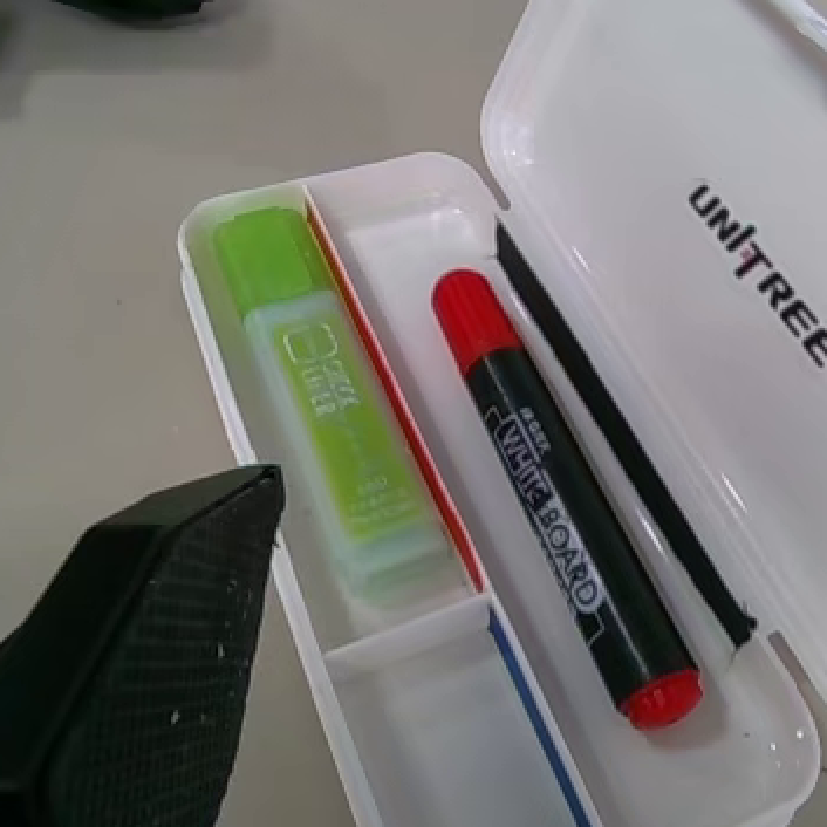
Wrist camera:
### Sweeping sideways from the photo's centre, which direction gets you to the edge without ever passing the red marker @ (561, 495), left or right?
left

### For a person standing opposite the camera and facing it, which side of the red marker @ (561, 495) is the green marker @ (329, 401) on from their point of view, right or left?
right

